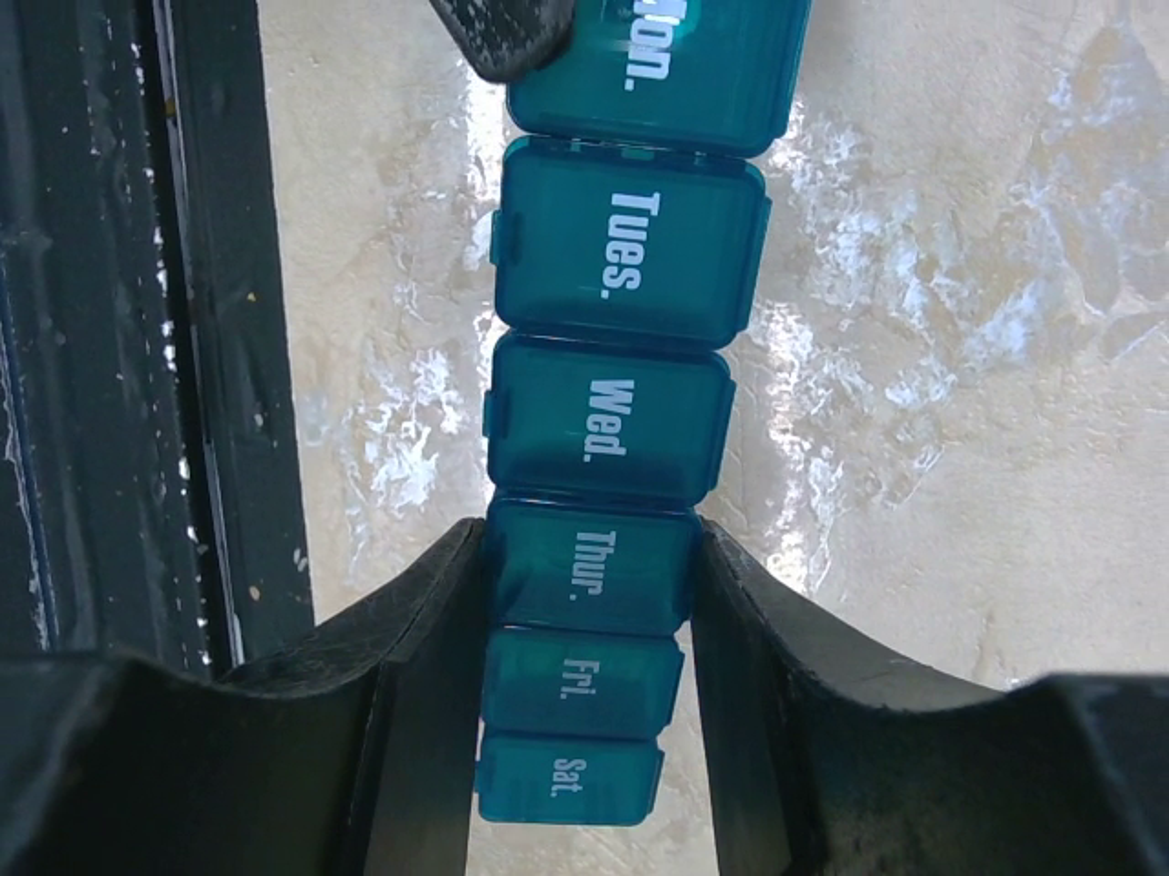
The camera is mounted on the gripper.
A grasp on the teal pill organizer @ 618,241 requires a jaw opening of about 2.7 centimetres.
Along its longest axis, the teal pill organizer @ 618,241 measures 4.0 centimetres.
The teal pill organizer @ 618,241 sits 10.6 centimetres from the camera.
